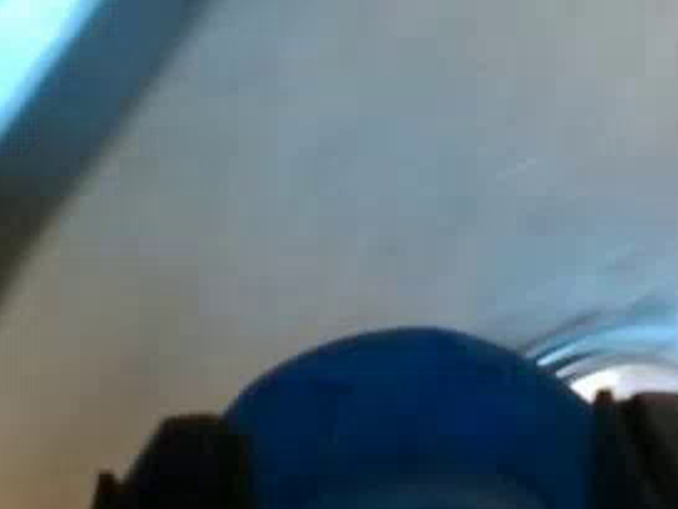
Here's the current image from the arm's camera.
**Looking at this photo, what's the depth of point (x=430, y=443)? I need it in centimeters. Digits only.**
12.9

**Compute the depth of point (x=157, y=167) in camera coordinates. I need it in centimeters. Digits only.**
27.7

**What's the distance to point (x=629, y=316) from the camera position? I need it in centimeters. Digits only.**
27.0

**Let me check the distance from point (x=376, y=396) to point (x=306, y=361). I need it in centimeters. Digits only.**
0.9

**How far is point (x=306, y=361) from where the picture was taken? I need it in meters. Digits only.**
0.140

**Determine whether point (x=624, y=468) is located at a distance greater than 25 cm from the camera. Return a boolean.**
False

